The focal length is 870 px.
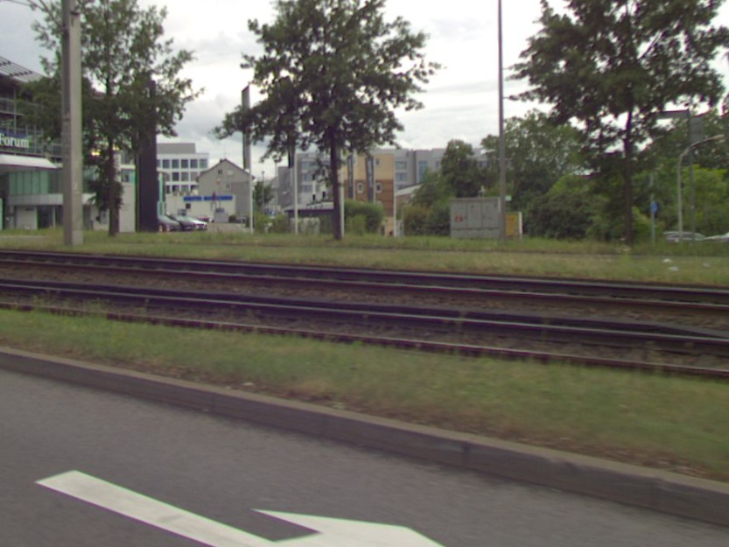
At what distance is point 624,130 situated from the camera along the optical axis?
2773 cm

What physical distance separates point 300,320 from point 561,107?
1705cm

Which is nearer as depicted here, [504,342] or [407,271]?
[504,342]

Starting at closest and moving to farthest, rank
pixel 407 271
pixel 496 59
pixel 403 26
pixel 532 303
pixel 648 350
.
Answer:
pixel 648 350 < pixel 532 303 < pixel 407 271 < pixel 496 59 < pixel 403 26

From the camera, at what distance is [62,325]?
9.44 metres

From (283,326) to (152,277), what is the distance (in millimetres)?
4823

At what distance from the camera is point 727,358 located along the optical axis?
899cm

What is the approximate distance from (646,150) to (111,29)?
2035 centimetres

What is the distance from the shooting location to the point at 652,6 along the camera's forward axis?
25751mm

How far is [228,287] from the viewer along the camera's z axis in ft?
45.4

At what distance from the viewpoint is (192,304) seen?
12.4 m

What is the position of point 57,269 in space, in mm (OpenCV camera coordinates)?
(-5879, -49, 16266)

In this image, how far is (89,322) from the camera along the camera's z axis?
11319mm

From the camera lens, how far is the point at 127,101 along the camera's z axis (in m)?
33.5

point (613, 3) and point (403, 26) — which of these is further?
point (403, 26)

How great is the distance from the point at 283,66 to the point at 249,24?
3027 mm

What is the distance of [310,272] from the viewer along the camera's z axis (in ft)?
50.3

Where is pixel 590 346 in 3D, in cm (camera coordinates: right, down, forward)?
(237, 73, 965)

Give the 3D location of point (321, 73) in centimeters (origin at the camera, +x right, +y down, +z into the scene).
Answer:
(-158, -704, 3121)

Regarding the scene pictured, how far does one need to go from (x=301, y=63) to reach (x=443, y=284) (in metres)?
19.5

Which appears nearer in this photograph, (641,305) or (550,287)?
(641,305)

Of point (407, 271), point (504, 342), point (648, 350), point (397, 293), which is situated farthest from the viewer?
point (407, 271)

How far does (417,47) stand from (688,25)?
9415 mm
